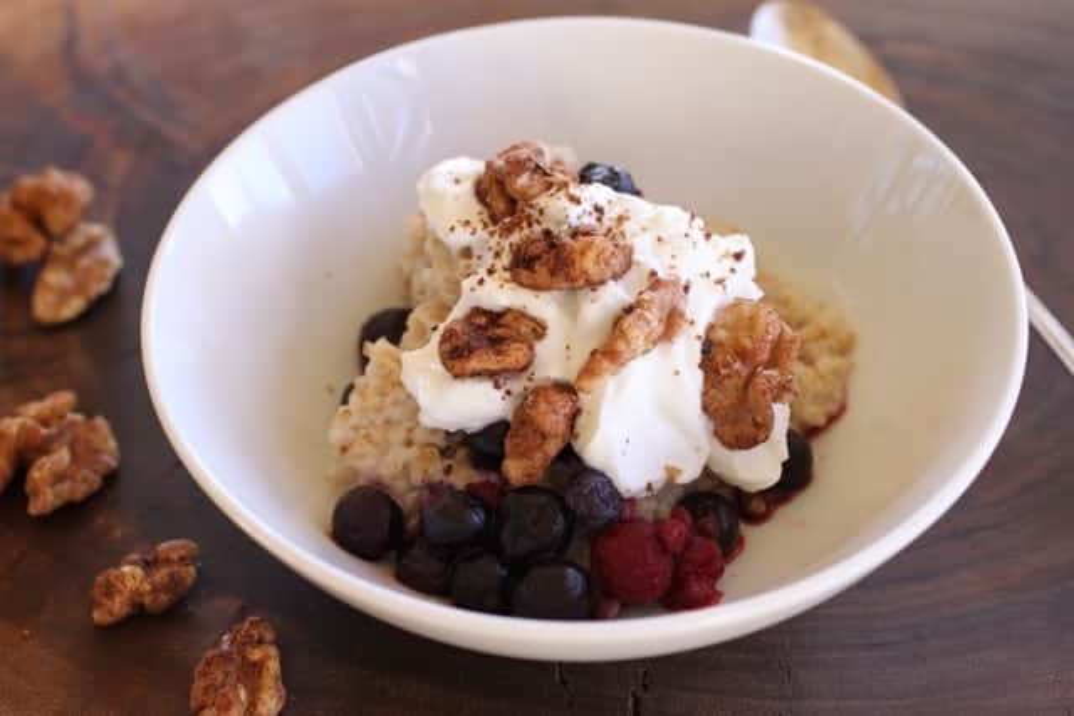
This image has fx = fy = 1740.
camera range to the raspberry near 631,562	30.4 centimetres
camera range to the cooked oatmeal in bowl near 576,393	31.7 centimetres
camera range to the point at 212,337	33.7 centimetres
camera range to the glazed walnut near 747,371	32.1 centimetres
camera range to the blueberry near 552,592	29.8 centimetres
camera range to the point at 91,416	36.9 centimetres
